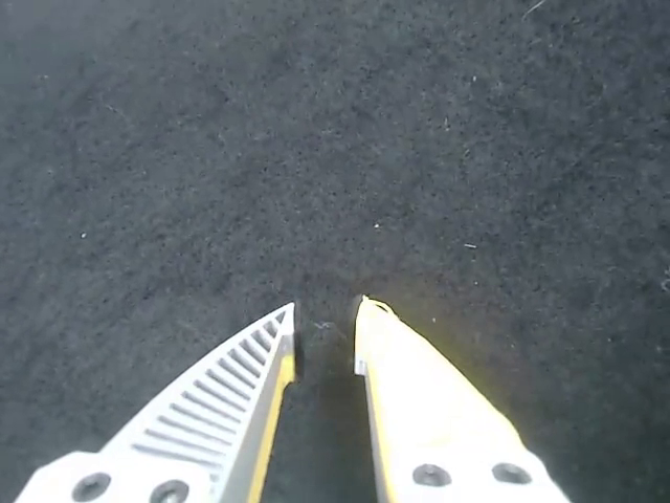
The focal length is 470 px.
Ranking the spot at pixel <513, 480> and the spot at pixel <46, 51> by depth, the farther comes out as the spot at pixel <46, 51>.
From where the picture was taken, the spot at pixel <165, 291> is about 13.6 cm away.
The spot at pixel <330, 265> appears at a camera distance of 13.3 cm.
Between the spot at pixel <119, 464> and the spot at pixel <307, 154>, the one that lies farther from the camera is the spot at pixel <307, 154>.
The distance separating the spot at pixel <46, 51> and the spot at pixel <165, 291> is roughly 8.9 cm.
